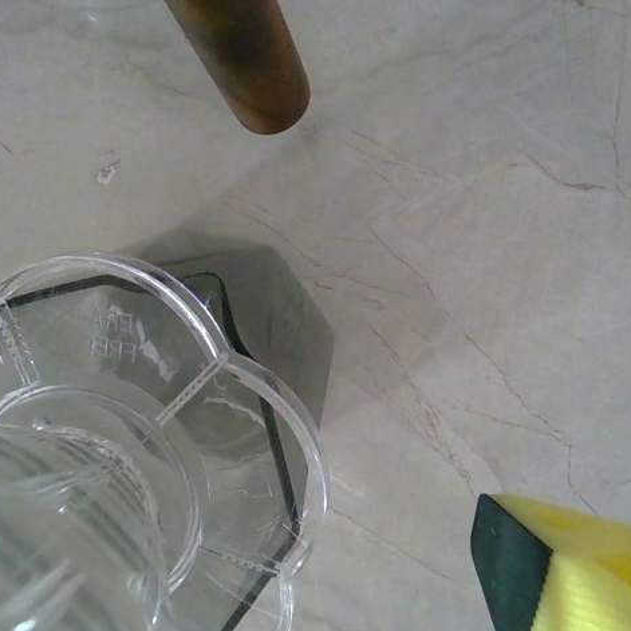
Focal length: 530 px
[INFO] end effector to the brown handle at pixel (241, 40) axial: 6 cm
